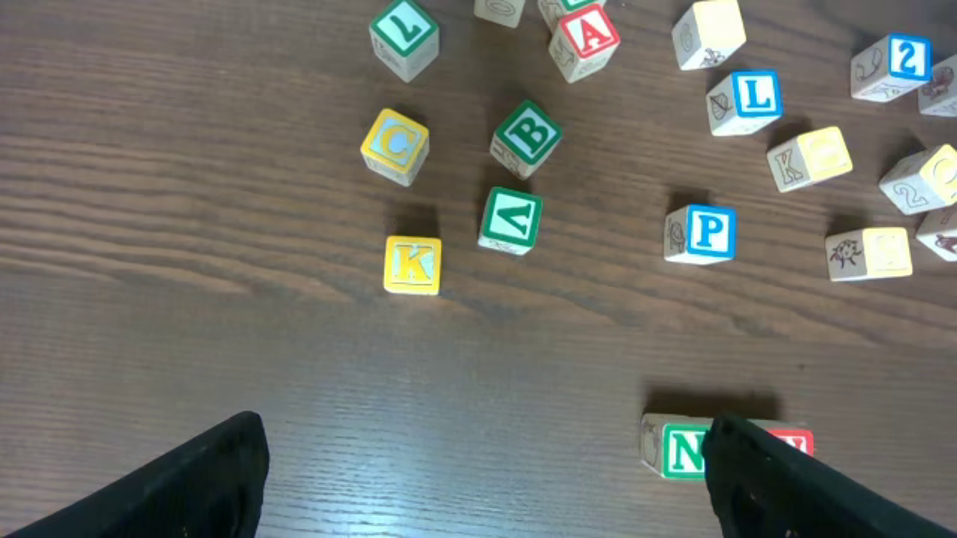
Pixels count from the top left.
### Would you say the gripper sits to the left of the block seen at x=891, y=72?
Yes

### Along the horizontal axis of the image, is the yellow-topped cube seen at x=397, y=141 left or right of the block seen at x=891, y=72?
Left

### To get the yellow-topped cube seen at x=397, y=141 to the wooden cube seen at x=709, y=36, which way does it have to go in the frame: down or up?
Up

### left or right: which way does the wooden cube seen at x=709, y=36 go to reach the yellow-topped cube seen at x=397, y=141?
Left

